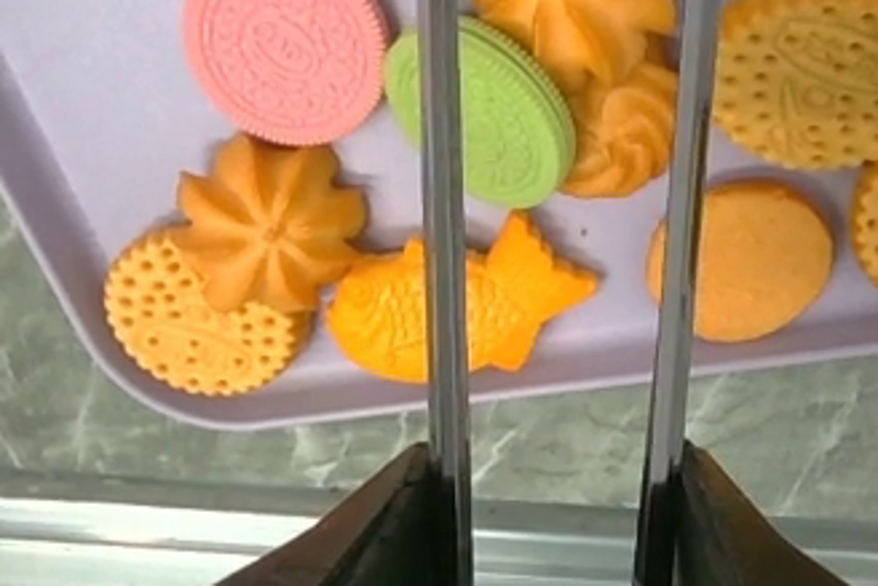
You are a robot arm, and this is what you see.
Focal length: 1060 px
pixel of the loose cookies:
828,68
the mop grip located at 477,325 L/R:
Can't see any mop grip.
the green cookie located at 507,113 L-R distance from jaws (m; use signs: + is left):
+0.012
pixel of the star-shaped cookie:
271,226
